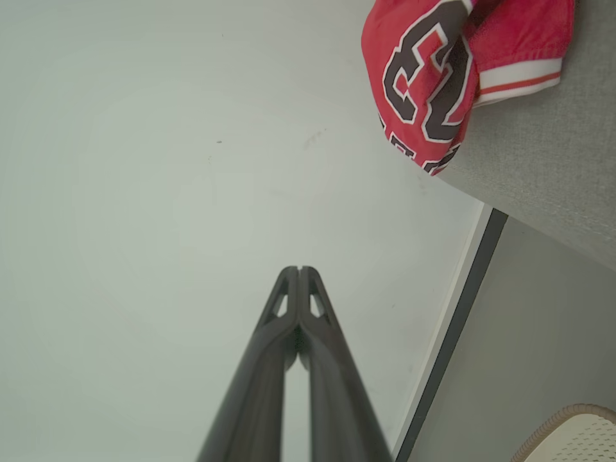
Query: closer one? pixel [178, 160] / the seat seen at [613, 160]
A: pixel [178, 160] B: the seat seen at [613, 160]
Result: B
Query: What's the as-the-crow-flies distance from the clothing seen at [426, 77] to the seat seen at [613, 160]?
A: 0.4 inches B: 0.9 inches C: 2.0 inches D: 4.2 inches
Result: D
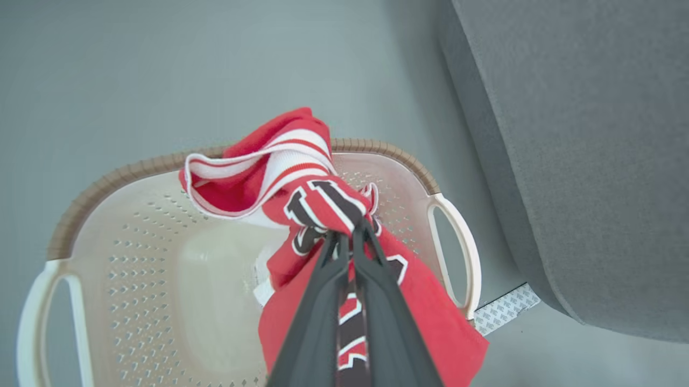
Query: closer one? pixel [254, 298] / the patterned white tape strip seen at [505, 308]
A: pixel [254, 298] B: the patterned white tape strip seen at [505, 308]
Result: A
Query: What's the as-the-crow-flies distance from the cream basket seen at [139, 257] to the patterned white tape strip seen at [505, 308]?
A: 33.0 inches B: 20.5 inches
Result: B
